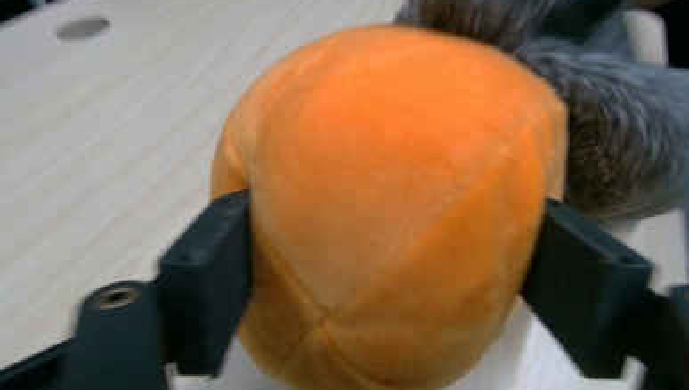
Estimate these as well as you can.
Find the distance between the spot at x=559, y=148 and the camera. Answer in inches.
Roughly 3.5 inches from the viewpoint.
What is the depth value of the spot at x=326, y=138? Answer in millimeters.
The camera is 79 millimeters from the spot at x=326, y=138.
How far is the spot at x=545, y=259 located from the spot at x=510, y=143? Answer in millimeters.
Best guess: 27 millimeters.
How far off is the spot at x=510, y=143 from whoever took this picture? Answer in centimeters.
It's about 7.7 centimeters away.
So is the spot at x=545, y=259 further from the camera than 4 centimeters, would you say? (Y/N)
Y.
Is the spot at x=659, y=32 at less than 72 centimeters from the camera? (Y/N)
Y.
